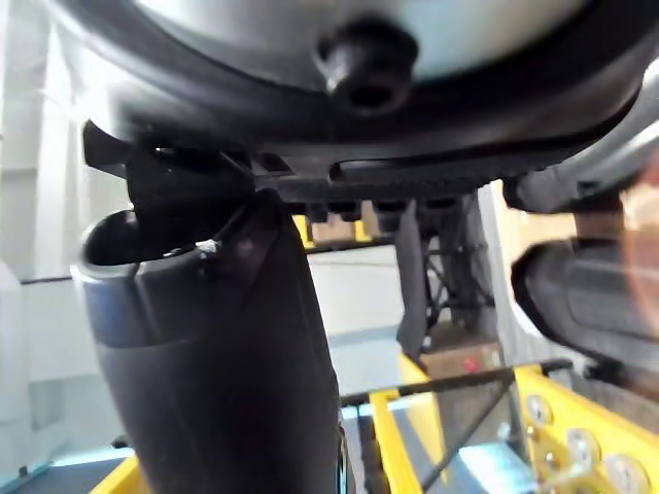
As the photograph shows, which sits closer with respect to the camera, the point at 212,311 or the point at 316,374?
the point at 212,311

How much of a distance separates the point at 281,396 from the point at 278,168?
50mm

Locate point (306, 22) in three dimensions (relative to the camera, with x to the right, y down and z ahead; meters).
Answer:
(-0.004, -0.031, 0.041)

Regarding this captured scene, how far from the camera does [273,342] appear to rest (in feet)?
0.22

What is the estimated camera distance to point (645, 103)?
228mm

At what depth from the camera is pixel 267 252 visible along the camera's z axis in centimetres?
6.5

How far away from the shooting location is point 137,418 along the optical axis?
6.3cm

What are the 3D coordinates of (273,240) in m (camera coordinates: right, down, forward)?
(-0.014, -0.003, 0.068)

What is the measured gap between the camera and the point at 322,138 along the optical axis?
55mm

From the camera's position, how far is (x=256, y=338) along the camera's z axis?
0.06m

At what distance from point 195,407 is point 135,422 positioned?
0.57 inches

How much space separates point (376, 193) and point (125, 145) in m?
0.06

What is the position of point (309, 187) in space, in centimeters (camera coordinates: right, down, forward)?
(-0.6, -1.6, 7.6)

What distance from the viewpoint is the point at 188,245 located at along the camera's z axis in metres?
0.06

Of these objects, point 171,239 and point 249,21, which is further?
point 171,239

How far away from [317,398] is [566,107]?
8.1 centimetres

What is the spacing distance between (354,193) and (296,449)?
6.4 cm

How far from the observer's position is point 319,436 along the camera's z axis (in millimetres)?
82

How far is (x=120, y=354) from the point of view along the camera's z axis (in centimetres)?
5.7

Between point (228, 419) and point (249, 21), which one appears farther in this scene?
point (228, 419)
